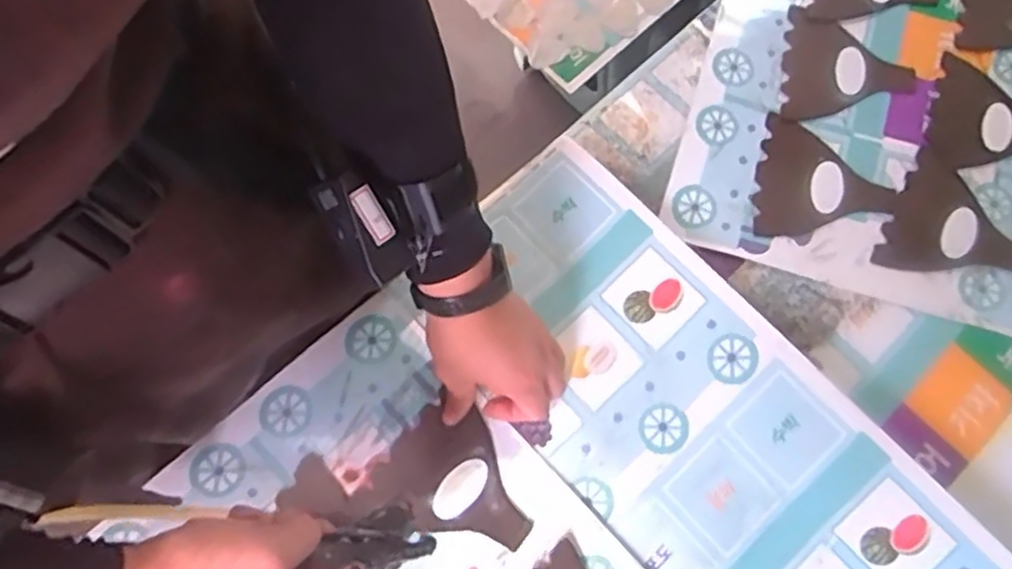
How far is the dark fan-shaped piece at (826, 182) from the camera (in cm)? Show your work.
Edges: (751, 197), (896, 196)
Physical span ~ 12.6 cm
Span in the image = sqrt((896 - 751)**2 + (197 - 196)**2) = 145 px
Focal length ~ 740 px
Depth = focal length * physical span / span in the image = 740 * 12.6 / 145 = 64.3 cm
